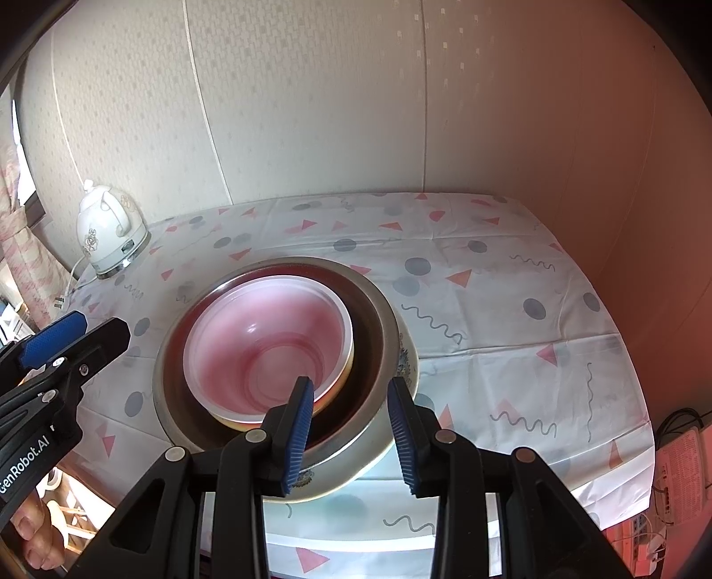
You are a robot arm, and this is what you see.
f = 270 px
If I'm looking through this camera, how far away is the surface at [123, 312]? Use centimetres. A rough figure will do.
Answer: Around 31 centimetres
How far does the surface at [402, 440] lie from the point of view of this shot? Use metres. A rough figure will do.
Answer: Around 0.09 metres
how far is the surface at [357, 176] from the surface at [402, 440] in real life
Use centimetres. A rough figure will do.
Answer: Around 50 centimetres
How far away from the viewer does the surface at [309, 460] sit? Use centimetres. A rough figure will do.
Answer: Around 12 centimetres
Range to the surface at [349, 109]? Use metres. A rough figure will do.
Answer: Around 0.38 metres
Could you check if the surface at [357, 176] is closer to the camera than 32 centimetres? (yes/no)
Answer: No
